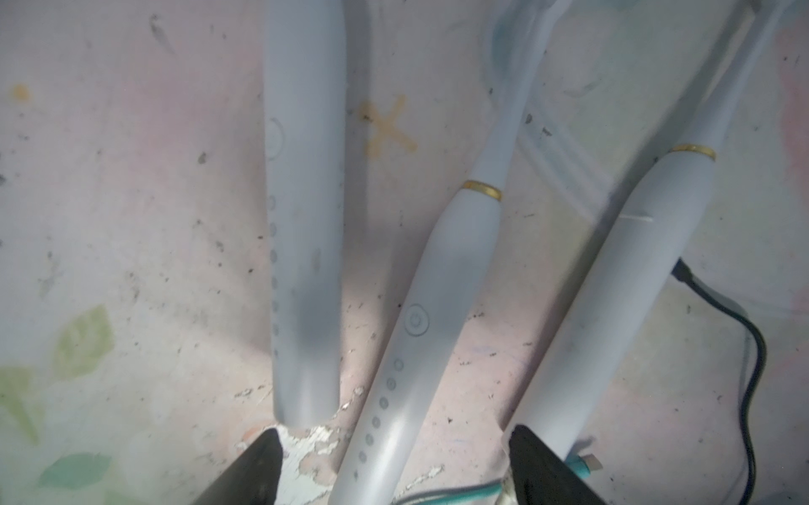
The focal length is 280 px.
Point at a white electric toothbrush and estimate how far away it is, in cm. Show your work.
Location: (459, 248)
Opposite edges: (426, 243), (487, 266)
Size in the image = sqrt((487 - 426)^2 + (266 - 243)^2) = 65 px
Physical size: about 2.4 cm
Depth = focal length * physical size / size in the image = 280 * 2.4 / 65 = 10.3 cm
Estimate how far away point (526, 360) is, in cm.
13.3
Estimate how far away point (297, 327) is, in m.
0.093
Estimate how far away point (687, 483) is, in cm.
16.8
